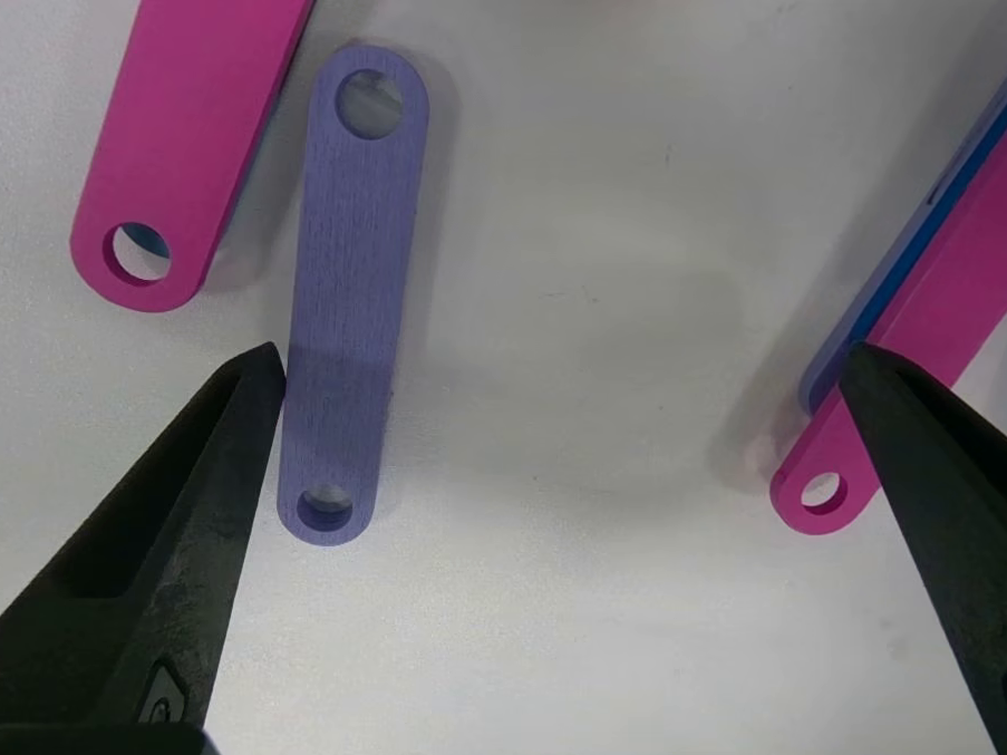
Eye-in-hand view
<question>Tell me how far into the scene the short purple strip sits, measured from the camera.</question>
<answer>~4.8 inches</answer>
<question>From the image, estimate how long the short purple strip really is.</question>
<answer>~3.4 inches</answer>
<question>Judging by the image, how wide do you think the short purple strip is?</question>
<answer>~0.7 inches</answer>
